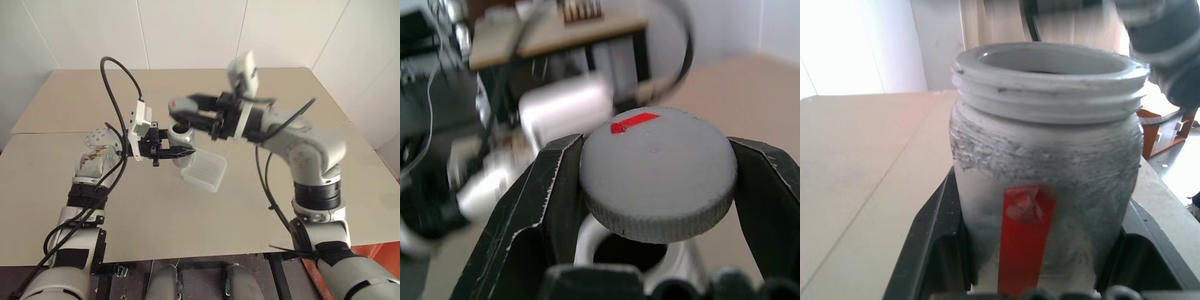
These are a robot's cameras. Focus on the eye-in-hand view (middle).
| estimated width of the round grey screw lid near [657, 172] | 4 centimetres |
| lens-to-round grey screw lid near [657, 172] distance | 9 centimetres |
